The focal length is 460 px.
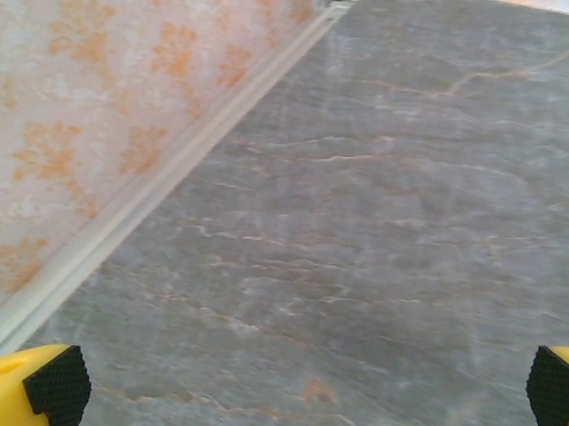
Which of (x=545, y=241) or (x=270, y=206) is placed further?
(x=270, y=206)

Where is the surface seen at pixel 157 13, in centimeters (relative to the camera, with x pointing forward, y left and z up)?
(37.1, 10.4, 16.4)

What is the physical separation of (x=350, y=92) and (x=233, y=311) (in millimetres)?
219

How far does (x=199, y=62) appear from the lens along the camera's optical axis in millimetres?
435

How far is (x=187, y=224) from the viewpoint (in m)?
0.328

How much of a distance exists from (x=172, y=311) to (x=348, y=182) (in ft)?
0.491

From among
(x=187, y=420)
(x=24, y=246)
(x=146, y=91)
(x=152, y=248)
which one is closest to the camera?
(x=187, y=420)

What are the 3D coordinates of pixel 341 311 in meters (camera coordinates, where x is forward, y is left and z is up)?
(0.272, -0.034, -0.058)

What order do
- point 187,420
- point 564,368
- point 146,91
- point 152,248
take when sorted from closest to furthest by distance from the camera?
1. point 564,368
2. point 187,420
3. point 152,248
4. point 146,91

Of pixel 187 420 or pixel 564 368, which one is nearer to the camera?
pixel 564 368

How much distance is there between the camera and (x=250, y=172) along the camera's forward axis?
1.150 feet

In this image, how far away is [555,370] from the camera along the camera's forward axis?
84 millimetres

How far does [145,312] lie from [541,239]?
255 mm

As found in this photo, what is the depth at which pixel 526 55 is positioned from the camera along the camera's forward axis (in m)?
0.395

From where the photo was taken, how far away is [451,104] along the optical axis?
0.369 meters

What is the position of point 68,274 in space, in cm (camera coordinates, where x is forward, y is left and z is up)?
(32.0, 14.9, -4.2)

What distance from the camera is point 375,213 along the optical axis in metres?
0.312

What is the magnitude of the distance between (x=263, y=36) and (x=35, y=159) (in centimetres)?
27.8

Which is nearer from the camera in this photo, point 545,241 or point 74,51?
point 545,241

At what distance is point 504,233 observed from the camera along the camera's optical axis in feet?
0.945

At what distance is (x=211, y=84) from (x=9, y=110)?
201 millimetres

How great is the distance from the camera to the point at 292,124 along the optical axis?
0.379 meters

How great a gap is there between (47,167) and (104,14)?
121 mm
